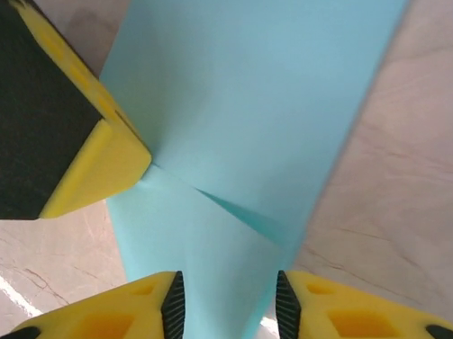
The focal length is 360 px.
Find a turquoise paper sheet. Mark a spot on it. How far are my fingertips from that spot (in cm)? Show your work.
Where the fingertips would meet: at (230, 289), depth ~ 9.3 cm
Turquoise paper sheet: at (251, 42), depth ~ 12.3 cm
Ahead = object depth - fingertip depth = 12.3 - 9.3 = 3.0 cm
Right of the fingertips ~ 0.8 cm
Down from the fingertips ~ -7.4 cm
Total distance = sqrt(ahead**2 + right**2 + down**2) = sqrt(3.0**2 + 0.8**2 + (-7.4)**2) = 8.0 cm
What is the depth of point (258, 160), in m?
0.122
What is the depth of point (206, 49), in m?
0.128
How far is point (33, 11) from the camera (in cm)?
10.9
